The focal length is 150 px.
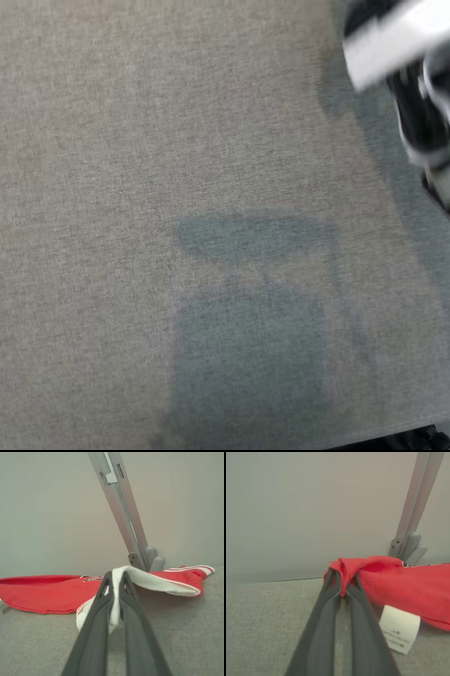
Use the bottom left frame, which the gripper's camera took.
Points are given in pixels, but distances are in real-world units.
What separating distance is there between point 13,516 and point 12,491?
0.299 ft

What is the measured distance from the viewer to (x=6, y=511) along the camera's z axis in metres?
0.500

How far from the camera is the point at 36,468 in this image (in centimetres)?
38.7

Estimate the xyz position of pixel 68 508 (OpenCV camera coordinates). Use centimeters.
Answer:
(-12.9, -16.2, 44.9)

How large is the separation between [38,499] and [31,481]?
4.9 centimetres

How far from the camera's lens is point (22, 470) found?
40.0 cm

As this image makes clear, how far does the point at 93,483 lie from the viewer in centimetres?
39.2

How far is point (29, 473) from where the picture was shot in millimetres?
400

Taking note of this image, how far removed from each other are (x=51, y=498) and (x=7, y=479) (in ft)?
0.455

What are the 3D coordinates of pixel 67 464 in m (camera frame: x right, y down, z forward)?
(-0.110, -0.243, 0.368)

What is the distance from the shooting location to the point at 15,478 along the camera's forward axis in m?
0.417

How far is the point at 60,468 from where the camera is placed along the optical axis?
1.234ft

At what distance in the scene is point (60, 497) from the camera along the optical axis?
0.430m

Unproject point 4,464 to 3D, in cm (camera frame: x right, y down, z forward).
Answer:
(-29.2, -27.0, 39.8)

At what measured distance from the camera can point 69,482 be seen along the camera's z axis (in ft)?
1.303
